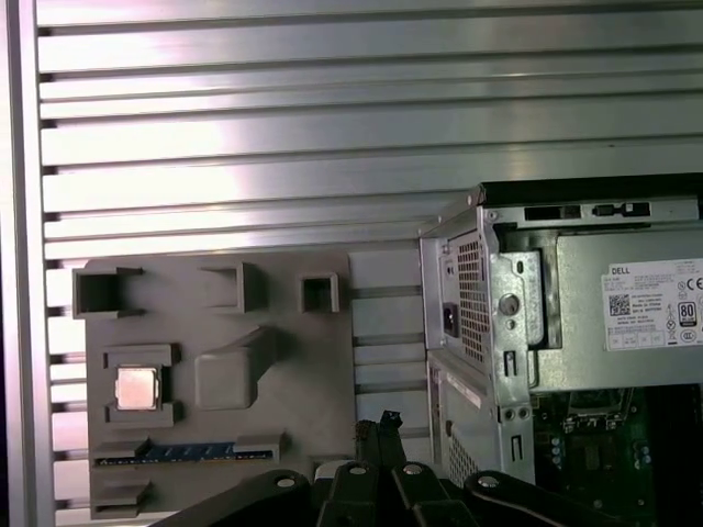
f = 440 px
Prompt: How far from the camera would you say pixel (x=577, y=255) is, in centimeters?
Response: 21.2 centimeters

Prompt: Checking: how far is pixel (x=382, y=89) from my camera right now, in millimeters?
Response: 376 millimeters

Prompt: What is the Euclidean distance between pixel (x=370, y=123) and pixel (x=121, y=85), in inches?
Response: 8.6 inches

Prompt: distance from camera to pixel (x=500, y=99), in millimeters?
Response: 377 millimeters

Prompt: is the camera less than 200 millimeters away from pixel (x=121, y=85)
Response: Nope

